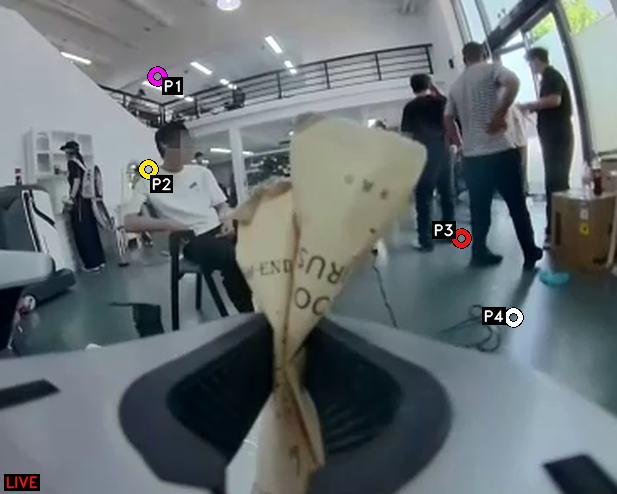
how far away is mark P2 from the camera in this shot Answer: 447 cm
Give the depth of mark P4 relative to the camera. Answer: 115 cm
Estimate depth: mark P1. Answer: 632 cm
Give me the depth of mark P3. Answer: 246 cm
